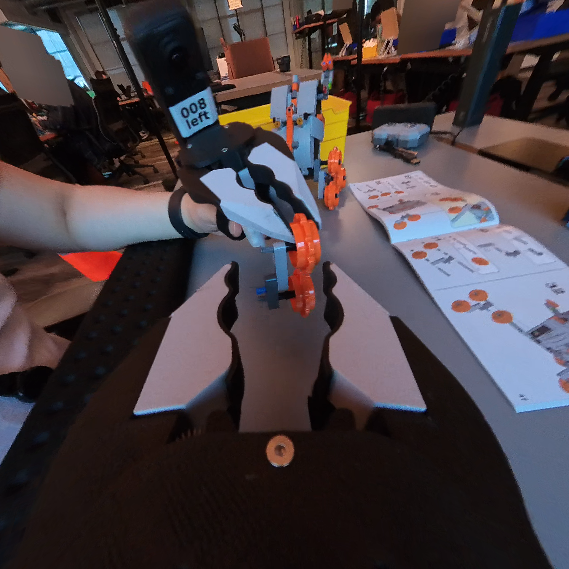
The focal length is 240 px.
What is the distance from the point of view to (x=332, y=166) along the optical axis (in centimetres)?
33.8

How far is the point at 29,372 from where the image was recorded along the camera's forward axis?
0.212 meters

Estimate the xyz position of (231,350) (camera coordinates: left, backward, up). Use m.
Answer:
(0.017, -0.078, -0.022)

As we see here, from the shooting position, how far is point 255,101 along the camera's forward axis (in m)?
1.399

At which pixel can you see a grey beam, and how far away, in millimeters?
(280,265), 156 millimeters

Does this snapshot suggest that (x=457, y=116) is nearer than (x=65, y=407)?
No

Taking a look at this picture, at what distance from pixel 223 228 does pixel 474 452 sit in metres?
0.205

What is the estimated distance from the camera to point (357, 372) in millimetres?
71

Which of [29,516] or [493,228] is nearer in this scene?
[29,516]

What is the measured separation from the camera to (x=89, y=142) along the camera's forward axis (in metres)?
2.531

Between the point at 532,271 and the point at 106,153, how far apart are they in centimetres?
368.7

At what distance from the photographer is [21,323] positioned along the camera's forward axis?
0.247 metres

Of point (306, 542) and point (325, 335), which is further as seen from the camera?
point (325, 335)

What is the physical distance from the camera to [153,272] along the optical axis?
0.921 feet

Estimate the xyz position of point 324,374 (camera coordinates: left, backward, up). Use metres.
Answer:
(-0.013, -0.077, -0.029)

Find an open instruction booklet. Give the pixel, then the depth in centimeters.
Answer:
(461, 261), 23.7 centimeters

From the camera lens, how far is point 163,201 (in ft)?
0.975

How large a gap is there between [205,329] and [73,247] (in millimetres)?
366

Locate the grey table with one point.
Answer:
(385, 172)

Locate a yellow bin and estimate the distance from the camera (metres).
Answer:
(337, 123), 0.435 metres

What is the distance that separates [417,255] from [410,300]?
2.38 inches
